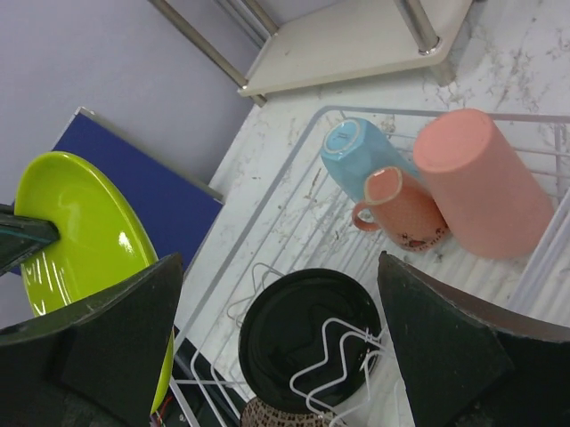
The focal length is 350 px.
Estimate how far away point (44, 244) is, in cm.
21.6
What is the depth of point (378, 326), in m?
0.360
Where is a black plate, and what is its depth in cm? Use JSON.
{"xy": [280, 335], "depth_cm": 33.3}
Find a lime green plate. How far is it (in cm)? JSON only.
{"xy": [103, 246], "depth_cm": 20.1}
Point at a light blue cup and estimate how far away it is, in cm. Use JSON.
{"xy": [354, 150], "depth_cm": 36.6}
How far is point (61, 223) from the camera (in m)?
0.214
